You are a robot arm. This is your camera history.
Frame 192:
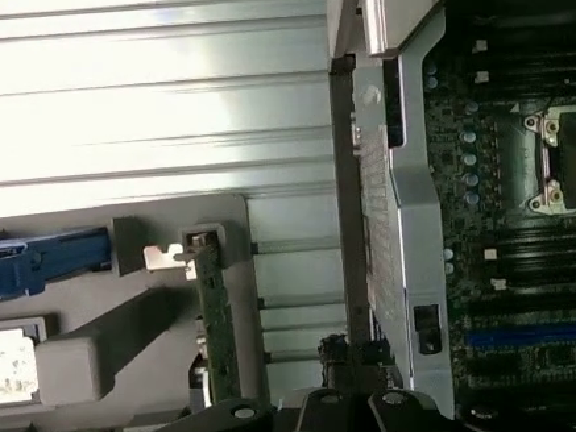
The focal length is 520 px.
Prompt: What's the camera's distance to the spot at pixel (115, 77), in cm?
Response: roughly 37.4 cm

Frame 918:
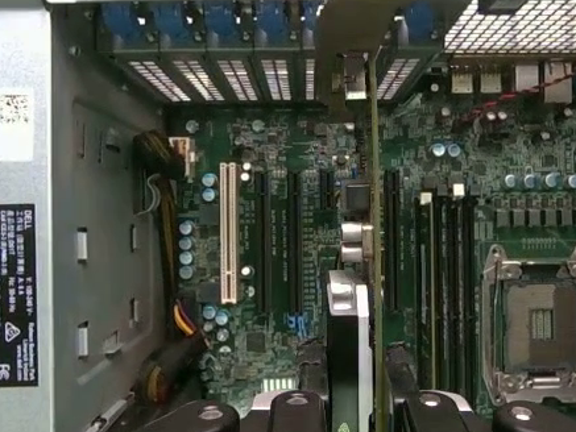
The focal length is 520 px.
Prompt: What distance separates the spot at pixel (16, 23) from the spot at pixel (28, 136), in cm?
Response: roughly 4.0 cm

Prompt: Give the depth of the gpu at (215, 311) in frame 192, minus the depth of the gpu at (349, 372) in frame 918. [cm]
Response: 18.2 cm

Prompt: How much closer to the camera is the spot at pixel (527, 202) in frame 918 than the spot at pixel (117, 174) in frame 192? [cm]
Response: 5.7 cm

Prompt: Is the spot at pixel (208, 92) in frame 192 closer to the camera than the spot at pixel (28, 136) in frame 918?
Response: no

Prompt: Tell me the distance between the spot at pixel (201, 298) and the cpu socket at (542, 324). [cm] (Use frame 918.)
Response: roughly 21.5 cm

